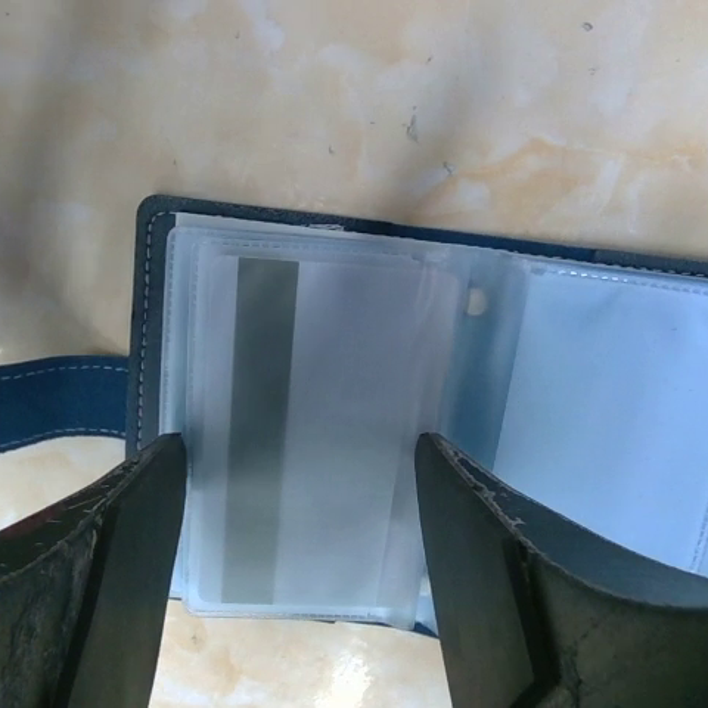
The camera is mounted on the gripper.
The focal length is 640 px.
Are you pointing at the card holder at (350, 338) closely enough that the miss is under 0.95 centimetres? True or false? false
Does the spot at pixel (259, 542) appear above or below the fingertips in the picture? below
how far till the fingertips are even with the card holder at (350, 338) approximately 1.5 centimetres
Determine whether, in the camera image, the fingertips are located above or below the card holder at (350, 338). below
